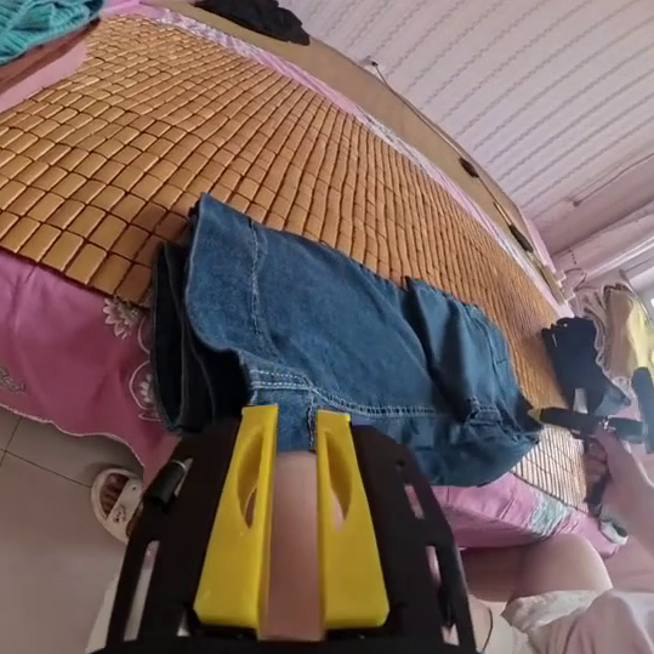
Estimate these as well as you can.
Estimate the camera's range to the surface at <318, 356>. 29.7 centimetres.
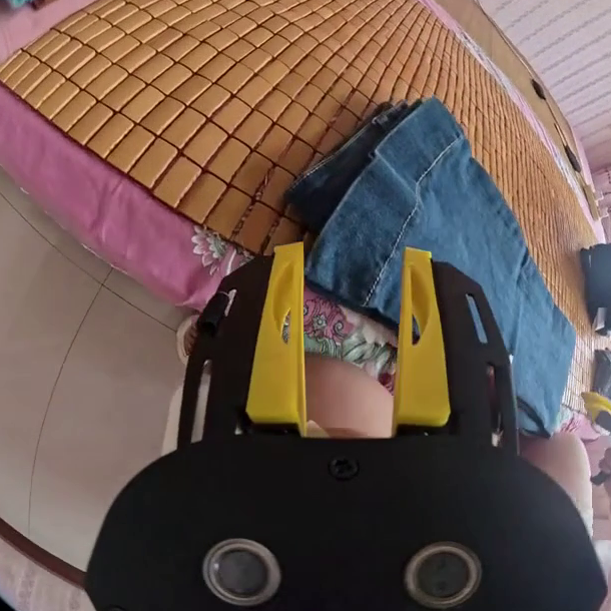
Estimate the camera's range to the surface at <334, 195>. 23.3 centimetres.
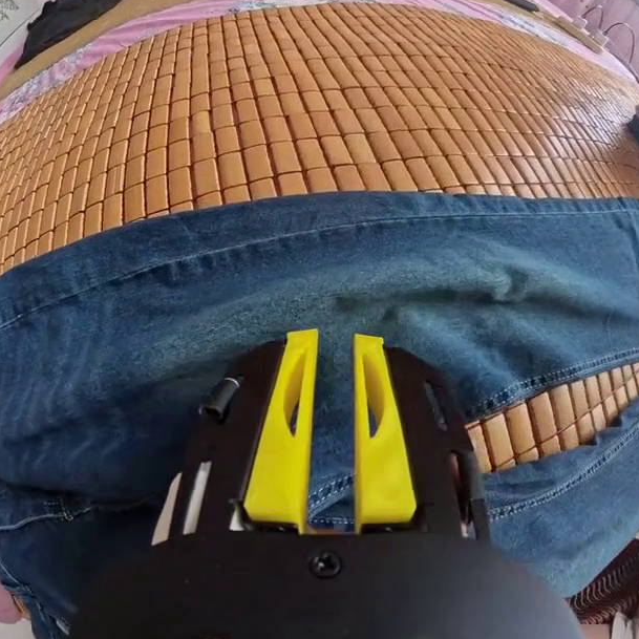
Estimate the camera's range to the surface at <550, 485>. 12.8 centimetres.
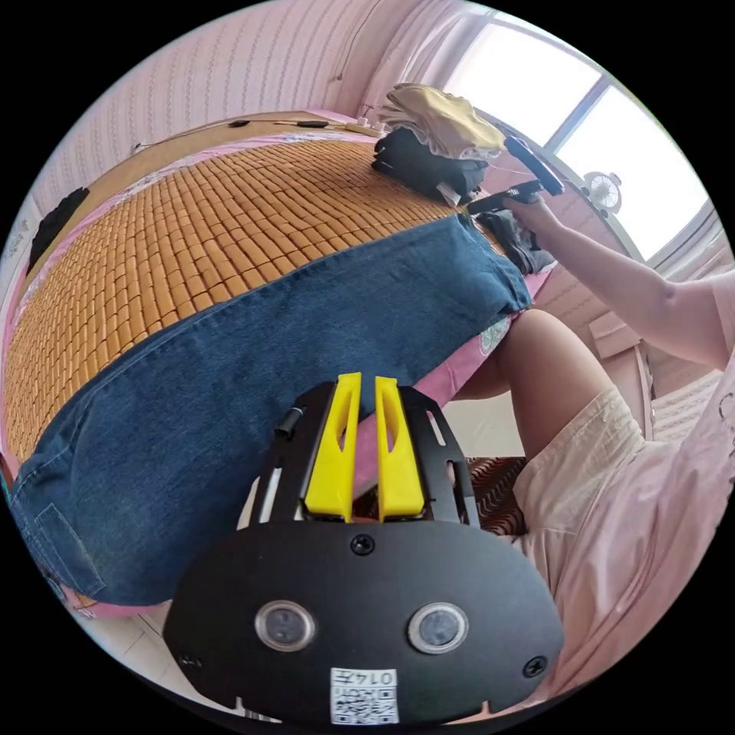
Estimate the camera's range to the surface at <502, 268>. 41.0 centimetres.
